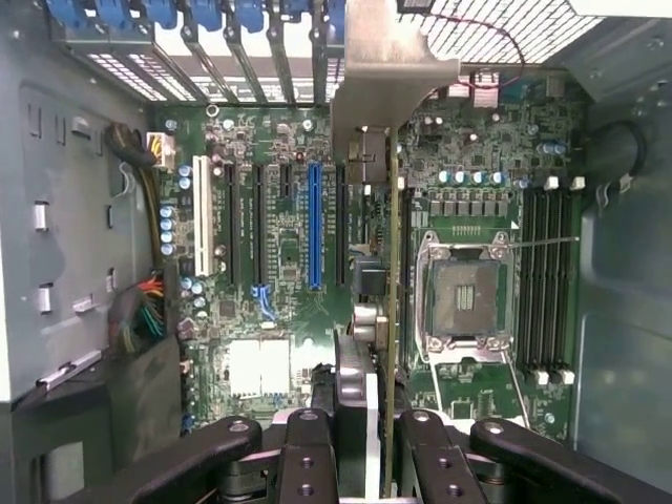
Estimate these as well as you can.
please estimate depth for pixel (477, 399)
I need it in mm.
326 millimetres

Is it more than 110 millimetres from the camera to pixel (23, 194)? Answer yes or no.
Yes

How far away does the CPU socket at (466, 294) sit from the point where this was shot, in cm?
31.8 centimetres

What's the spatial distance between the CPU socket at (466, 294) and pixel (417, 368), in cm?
6.8 centimetres

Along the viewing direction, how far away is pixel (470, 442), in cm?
9.9 centimetres

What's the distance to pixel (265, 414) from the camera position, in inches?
12.6 inches

